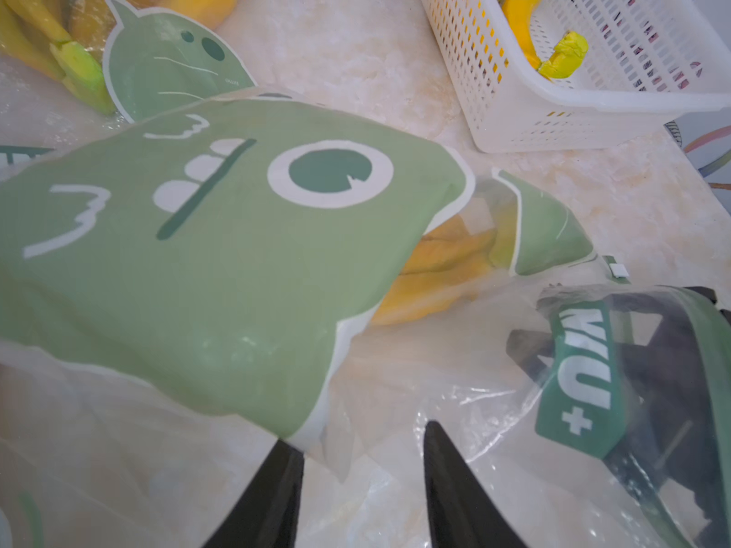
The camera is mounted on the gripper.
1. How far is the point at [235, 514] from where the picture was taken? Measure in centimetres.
6.4
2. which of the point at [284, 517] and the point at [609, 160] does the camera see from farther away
point at [609, 160]
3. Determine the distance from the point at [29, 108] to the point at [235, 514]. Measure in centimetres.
32.8
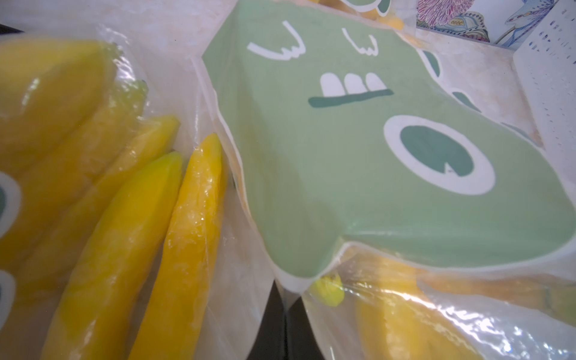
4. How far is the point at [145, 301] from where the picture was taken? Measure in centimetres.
12.5
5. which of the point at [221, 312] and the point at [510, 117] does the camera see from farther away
point at [510, 117]
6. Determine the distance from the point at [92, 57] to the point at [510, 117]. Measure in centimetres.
44.8
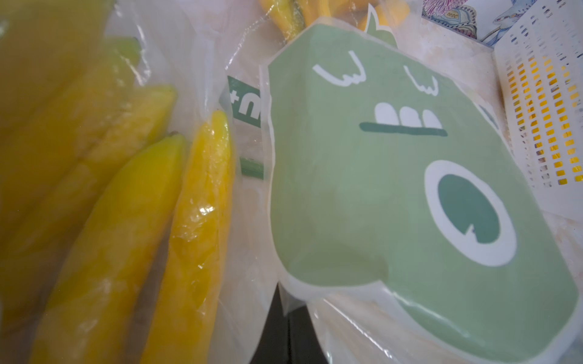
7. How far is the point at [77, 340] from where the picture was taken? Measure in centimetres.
8.9
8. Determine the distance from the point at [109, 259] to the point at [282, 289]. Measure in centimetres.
8.4
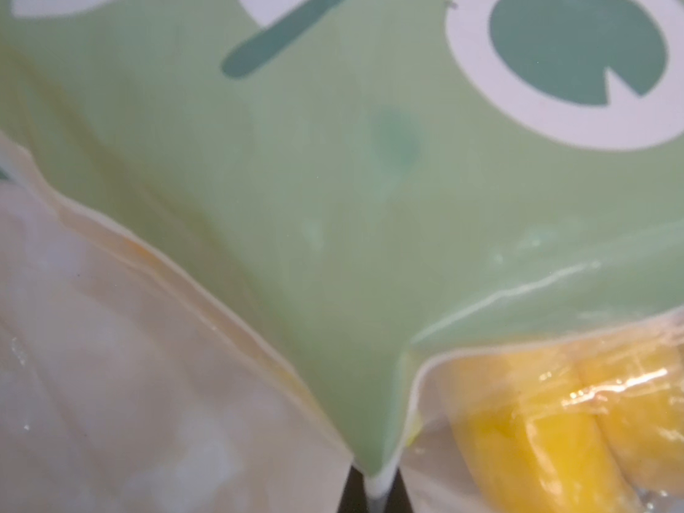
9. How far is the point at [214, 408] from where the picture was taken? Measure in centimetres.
13.8
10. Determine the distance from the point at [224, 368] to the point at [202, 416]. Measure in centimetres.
1.5
